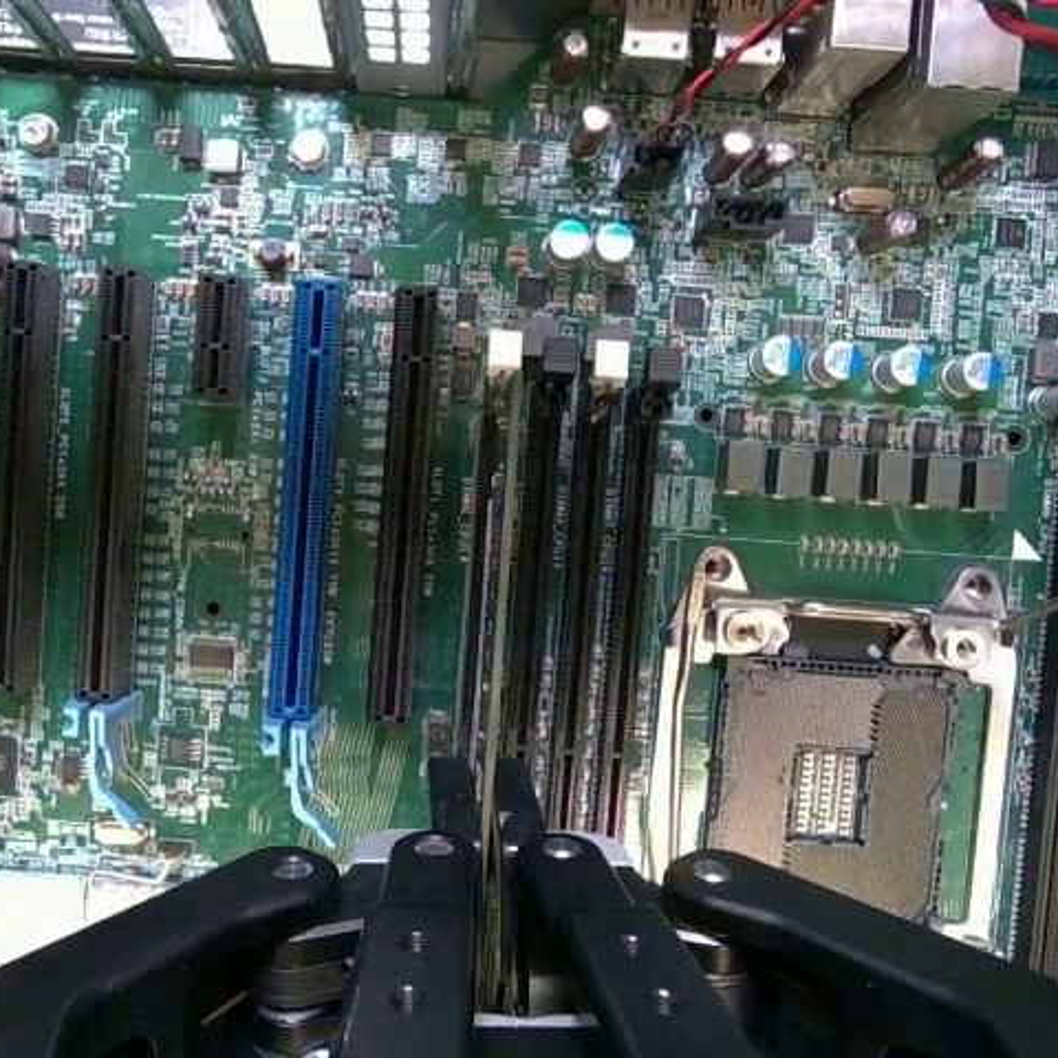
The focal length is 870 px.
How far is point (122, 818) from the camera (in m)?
0.172
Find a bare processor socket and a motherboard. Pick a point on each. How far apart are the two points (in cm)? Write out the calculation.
Bare processor socket: at (832, 772), depth ≈ 18.5 cm
Motherboard: at (203, 505), depth ≈ 18.8 cm
Offset in the image plane ≈ 14.7 cm
Depth offset = 18.8 - 18.5 = 0.3 cm
Distance = √(offset in the image plane² + depth offset²) = √(14.7² + 0.3²) = 14.7 cm
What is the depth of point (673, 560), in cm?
18.6
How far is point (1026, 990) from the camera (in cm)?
7.9
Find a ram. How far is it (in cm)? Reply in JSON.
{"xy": [488, 664], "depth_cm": 18.5}
